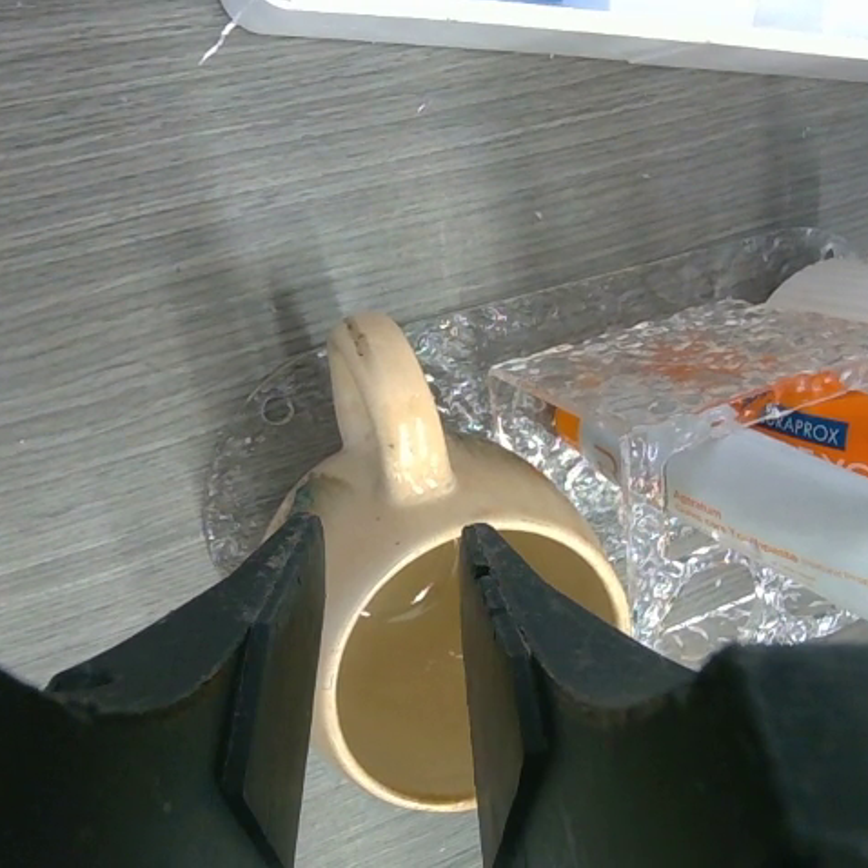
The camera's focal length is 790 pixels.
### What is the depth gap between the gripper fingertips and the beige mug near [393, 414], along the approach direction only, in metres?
0.04 m

